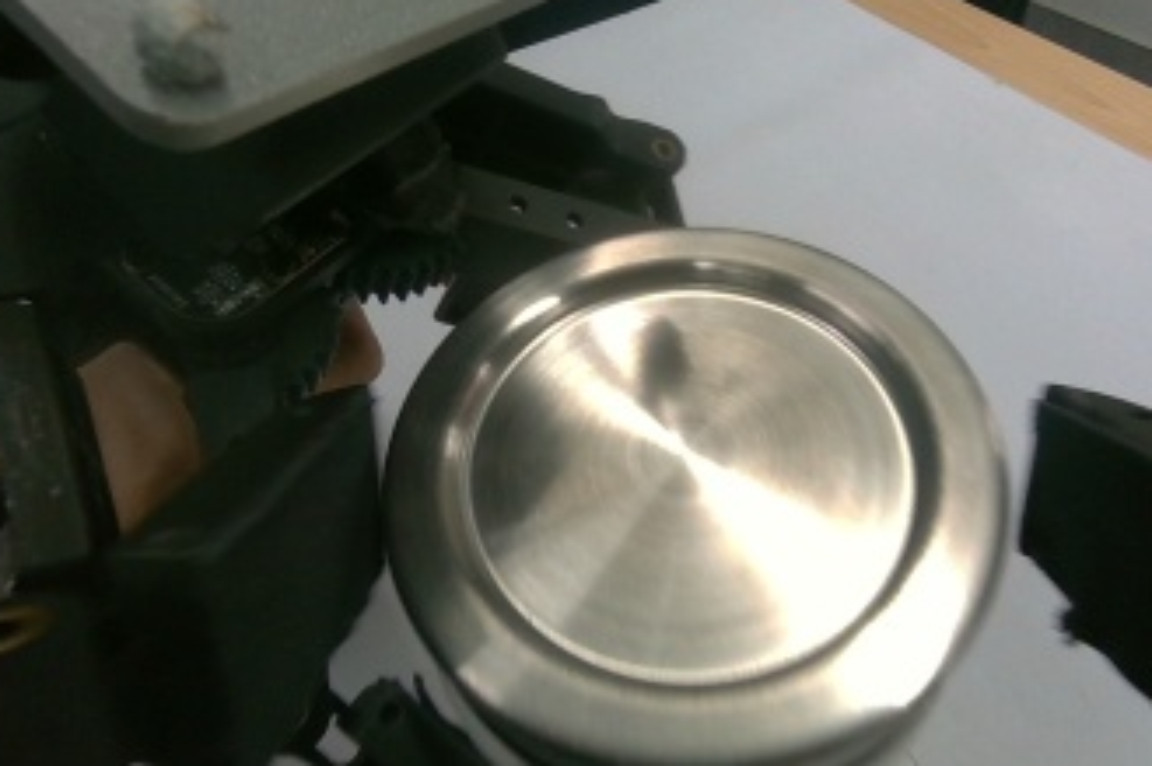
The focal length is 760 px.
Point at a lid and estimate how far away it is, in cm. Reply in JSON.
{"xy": [593, 410], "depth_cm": 9.2}
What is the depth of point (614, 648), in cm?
7.3
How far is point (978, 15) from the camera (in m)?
0.519
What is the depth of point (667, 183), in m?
0.144
